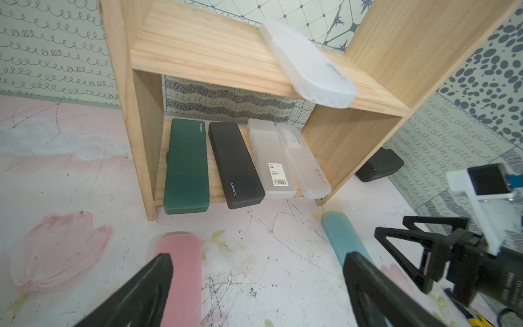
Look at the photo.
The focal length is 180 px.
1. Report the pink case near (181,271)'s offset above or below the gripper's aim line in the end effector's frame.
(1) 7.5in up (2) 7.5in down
2
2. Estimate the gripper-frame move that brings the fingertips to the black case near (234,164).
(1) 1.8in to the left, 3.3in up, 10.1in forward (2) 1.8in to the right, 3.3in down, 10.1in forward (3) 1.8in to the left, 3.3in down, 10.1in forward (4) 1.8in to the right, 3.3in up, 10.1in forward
3
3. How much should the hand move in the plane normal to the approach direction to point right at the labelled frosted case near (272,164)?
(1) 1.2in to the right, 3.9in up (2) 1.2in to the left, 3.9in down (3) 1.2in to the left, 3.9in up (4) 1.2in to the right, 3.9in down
4
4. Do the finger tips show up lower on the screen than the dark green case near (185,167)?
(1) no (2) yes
2
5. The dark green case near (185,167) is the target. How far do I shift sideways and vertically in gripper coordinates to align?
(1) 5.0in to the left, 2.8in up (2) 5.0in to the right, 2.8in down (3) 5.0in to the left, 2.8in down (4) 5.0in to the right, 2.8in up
3
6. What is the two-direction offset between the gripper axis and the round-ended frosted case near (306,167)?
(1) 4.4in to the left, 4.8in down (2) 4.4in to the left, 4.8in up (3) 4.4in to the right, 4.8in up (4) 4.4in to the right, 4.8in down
4
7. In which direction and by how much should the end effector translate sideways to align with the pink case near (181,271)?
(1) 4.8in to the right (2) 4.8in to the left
2
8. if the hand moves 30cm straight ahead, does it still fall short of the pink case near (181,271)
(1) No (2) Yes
1
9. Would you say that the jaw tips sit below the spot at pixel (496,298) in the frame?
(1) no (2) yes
1
